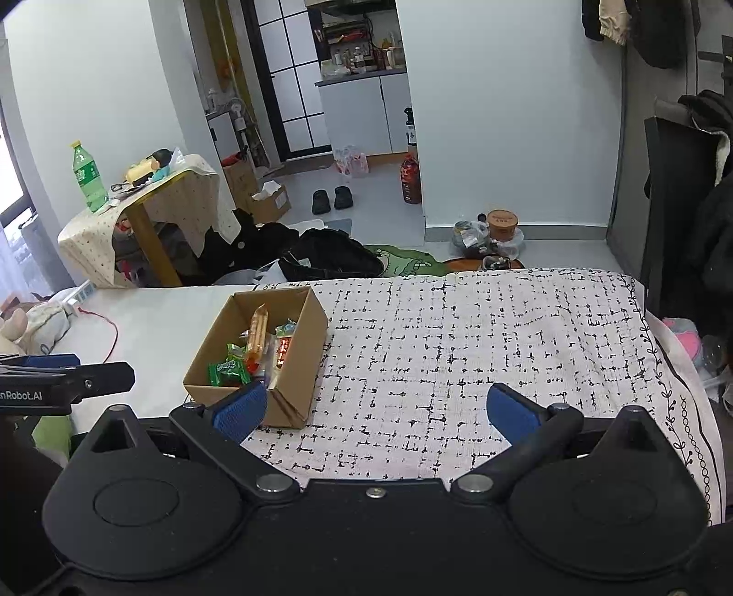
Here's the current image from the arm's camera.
straight-line distance the surface at (325, 100) to the surface at (625, 253) ... 226.5 centimetres
depth at the surface at (440, 54) ... 105.2 centimetres
the surface at (534, 360) distance from lens ... 43.8 centimetres
distance from the surface at (465, 72) to the surface at (534, 360) ... 117.4 centimetres
